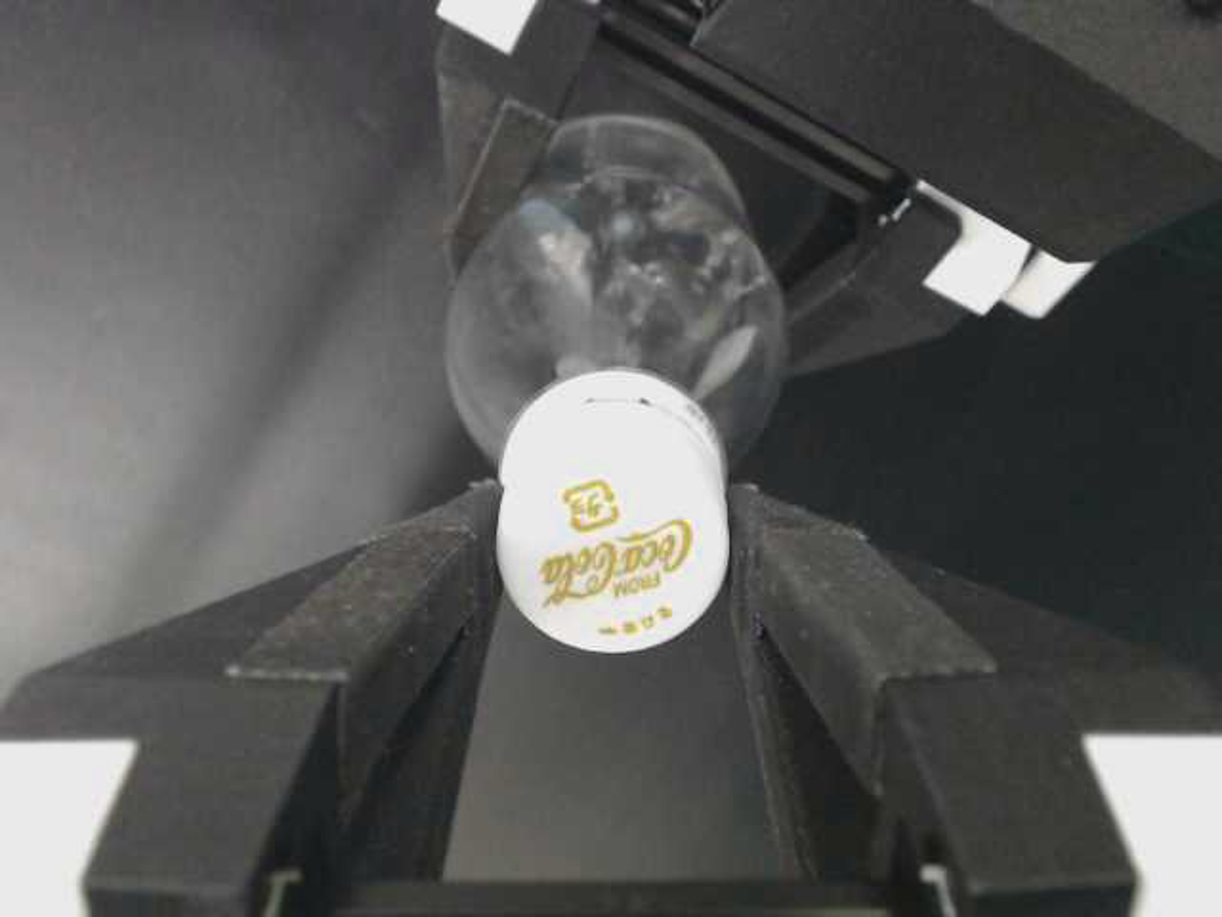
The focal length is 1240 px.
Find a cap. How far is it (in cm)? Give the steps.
Pixel: (611, 526)
Endpoints: (612, 369), (612, 652)
Apparent span = 652 - 369 = 283 px
True span ≈ 3.8 cm
Distance = focal length * true span / apparent span = 1240 * 3.8 / 283 = 16.7 cm
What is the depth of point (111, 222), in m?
0.338
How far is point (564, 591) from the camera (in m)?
0.160
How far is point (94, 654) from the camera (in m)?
0.093
